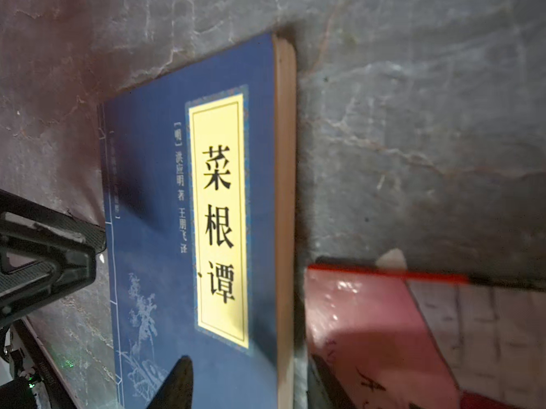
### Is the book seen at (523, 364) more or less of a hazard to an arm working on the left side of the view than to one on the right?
Less.

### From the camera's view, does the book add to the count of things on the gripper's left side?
No.

